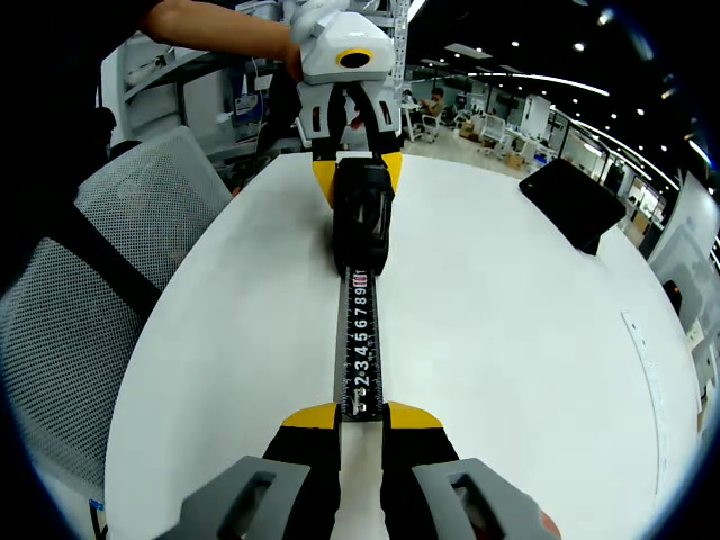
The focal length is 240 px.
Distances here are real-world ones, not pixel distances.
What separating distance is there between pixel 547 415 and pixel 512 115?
601.0 centimetres

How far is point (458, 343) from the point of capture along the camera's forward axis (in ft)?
0.540

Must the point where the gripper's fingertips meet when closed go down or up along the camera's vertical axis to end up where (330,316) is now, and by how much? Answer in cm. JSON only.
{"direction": "up", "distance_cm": 3.9}

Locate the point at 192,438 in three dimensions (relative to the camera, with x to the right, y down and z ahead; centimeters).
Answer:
(-11.1, 9.8, 10.1)

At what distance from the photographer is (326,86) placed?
0.517 ft

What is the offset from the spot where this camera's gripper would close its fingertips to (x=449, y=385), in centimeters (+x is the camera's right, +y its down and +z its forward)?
(5.4, 0.4, 1.7)

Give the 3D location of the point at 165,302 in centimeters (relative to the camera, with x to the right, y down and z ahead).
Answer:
(-19.2, 1.5, 17.3)

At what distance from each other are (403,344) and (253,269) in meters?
0.150

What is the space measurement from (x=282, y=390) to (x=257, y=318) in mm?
63

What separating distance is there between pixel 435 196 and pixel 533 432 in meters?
0.324

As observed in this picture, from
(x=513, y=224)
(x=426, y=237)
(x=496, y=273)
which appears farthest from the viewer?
(x=513, y=224)

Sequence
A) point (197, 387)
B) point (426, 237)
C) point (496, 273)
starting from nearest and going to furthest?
point (197, 387) → point (496, 273) → point (426, 237)

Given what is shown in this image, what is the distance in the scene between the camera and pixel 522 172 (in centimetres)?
293.2

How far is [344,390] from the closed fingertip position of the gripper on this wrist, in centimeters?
1.5

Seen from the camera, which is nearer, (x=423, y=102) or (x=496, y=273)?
(x=496, y=273)

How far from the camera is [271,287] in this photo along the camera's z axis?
0.635 feet

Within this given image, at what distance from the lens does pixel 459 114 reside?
3818mm

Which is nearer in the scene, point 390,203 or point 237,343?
point 237,343

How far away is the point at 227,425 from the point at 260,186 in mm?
353

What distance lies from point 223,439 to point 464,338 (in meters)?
0.183

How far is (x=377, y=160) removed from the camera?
190mm

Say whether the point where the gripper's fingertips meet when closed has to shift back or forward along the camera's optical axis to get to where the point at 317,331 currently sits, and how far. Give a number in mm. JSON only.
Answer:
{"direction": "forward", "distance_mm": 42}

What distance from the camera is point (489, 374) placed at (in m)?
0.148

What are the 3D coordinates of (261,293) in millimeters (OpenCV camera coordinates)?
(-86, 5, 189)

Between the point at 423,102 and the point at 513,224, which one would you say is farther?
the point at 423,102

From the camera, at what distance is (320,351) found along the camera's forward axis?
0.514ft

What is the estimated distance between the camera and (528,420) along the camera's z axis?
0.396ft
